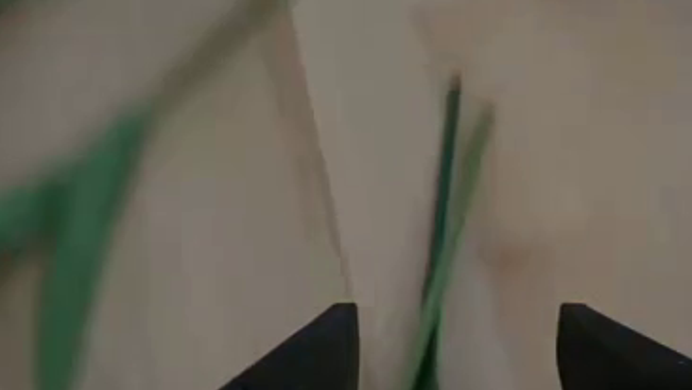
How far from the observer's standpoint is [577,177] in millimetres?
227

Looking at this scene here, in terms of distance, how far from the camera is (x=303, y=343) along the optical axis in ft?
0.28

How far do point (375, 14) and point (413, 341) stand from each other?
12.8cm

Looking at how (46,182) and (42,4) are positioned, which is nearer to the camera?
(46,182)

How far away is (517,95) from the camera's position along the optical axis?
23.7cm

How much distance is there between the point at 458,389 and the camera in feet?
0.66

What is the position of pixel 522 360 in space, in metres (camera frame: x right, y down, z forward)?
(0.061, 0.057, 0.204)

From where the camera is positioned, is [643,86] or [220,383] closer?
[220,383]

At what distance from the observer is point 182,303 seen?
20.6 centimetres

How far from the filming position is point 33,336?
0.659 ft

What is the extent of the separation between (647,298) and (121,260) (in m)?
0.18

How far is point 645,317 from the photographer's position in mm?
211

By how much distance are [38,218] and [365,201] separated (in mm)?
108

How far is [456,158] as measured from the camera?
0.23 metres

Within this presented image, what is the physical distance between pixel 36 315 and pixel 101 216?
0.120 feet

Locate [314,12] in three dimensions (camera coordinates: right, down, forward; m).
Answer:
(-0.011, -0.071, 0.244)

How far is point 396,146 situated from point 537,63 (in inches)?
2.74

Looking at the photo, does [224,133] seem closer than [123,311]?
No

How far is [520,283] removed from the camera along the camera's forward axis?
213 millimetres

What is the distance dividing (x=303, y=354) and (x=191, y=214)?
143 millimetres

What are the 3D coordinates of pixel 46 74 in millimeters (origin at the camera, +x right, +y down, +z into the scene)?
(-105, -42, 230)
